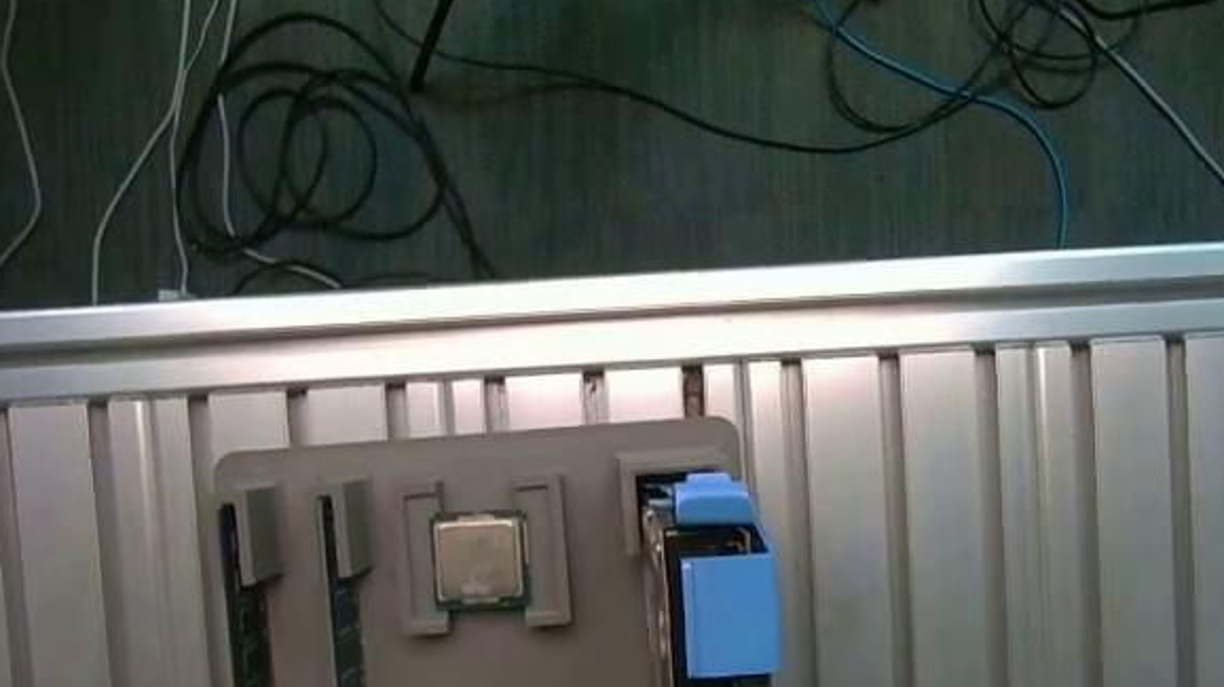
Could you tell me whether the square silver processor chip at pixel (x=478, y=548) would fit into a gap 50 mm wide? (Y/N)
Y
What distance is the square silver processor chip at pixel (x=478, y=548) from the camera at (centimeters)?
31.7 cm
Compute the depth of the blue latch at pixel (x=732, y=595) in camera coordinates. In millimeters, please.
181 mm
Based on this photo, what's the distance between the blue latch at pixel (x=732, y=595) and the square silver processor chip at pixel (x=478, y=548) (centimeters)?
16.1 cm
